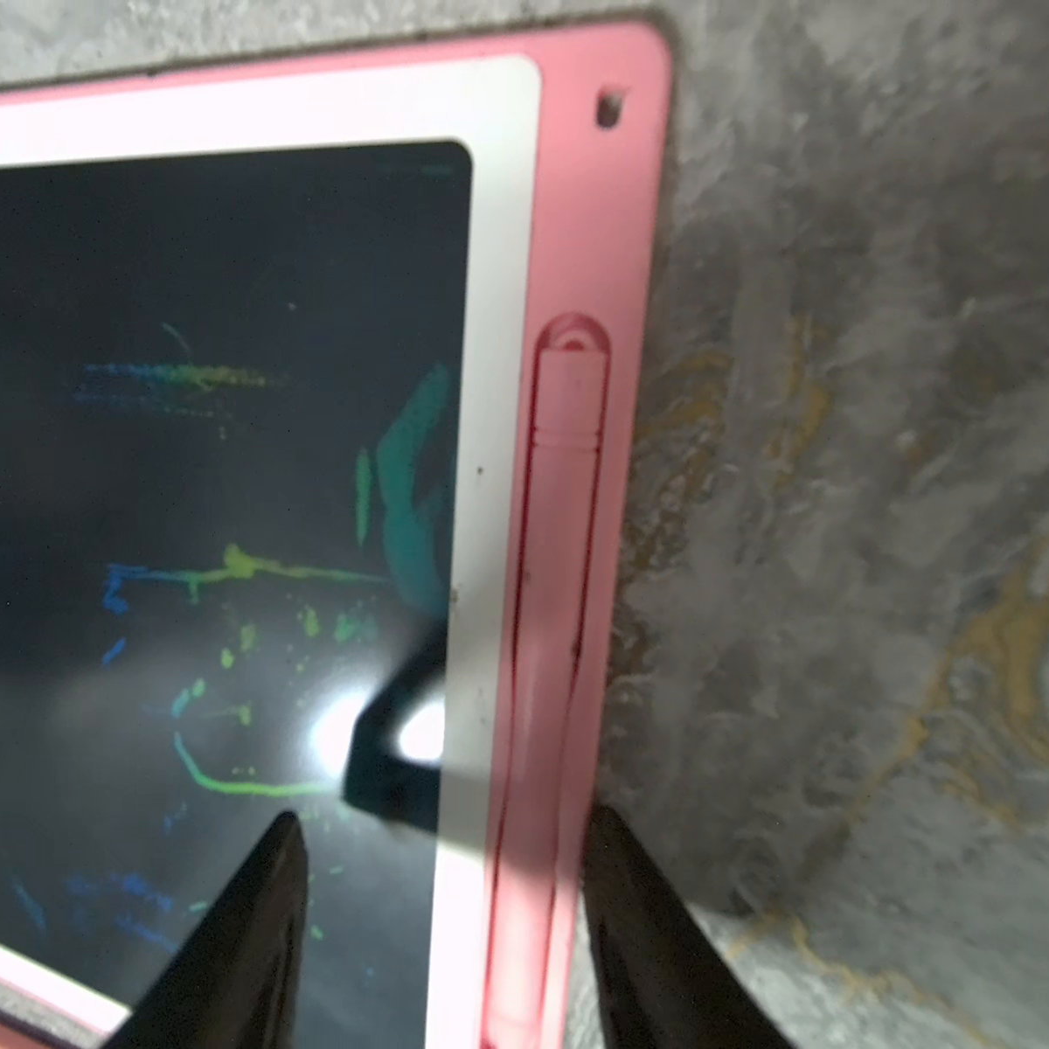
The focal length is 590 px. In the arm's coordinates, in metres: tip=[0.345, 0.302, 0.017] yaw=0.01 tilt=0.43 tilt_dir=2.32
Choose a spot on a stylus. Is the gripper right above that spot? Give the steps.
Stylus: at (558, 591)
Going straight down, the gripper lands at: (464, 827)
Gap right in the image ≈ 0.015 m
Gap up in the image ≈ 0.041 m
Image right, in the arm's axes = (cos(yaw), sin(yaw)) = (cos(0.01), sin(0.01)) = (1.000, 0.010)
Image up, in the arm's axes = (-sin(yaw), cos(yaw)) = (-0.010, 1.000)
Move = gap right · image right + gap up · image up = 0.015 · (1.000, 0.010) + 0.041 · (-0.010, 1.000) = (0.015, 0.041) m
Goal = tip + move = (0.345, 0.302) + (0.015, 0.041) = (0.360, 0.343) m
Distance to move = √(0.015² + 0.041²) = 0.044 m
Lined up (within 0.02 m)? 0.044 ≥ 0.02, so no
